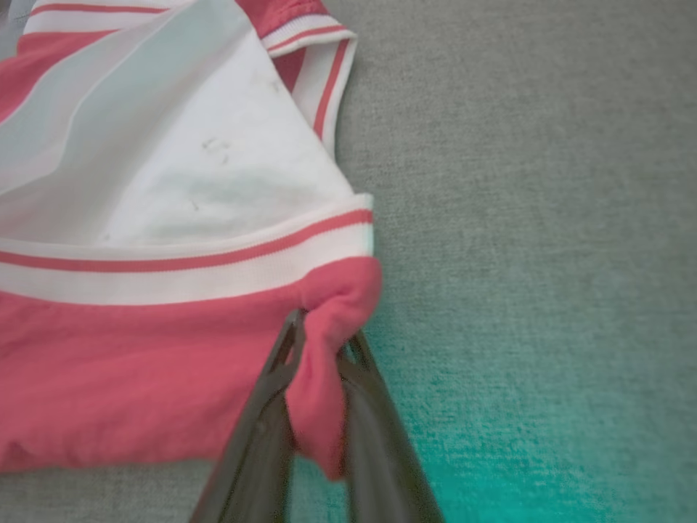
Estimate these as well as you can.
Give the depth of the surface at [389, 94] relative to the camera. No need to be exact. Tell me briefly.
14 centimeters.
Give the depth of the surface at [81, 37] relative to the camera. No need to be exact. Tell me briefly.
17 centimeters.
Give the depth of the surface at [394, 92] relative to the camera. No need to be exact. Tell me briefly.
14 centimeters.
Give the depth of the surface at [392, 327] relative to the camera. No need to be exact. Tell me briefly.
10 centimeters.
